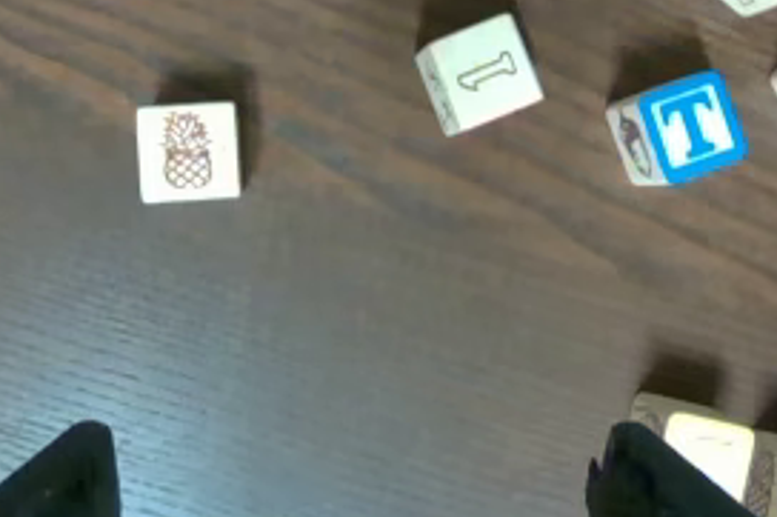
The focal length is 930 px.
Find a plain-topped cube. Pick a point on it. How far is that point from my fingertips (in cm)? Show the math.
Where the fingertips would meet: pixel (340, 477), depth ≈ 9.5 cm
Plain-topped cube: pixel (472, 64), depth ≈ 29.7 cm
Forward = object depth − fingertip depth = 29.7 − 9.5 = 20.2 cm
Right of the fingertips ≈ 4.0 cm
Down from the fingertips ≈ -6.1 cm
Total distance = √(forward² + right² + down²) = √(20.2² + 4.0² + (-6.1)²) = 21.5 cm
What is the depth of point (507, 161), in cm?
32.8
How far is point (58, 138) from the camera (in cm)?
31.6
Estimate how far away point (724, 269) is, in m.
0.332
